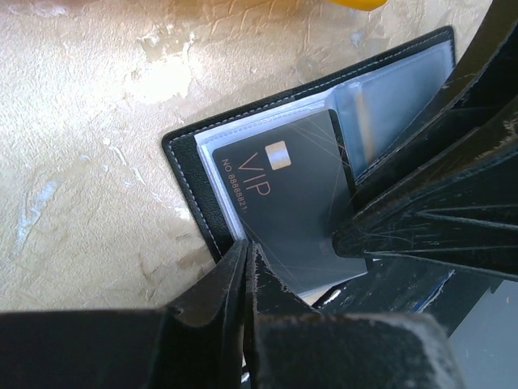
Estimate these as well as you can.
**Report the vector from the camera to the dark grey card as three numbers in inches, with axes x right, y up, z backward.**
(0.4, 0.4, -5.4)

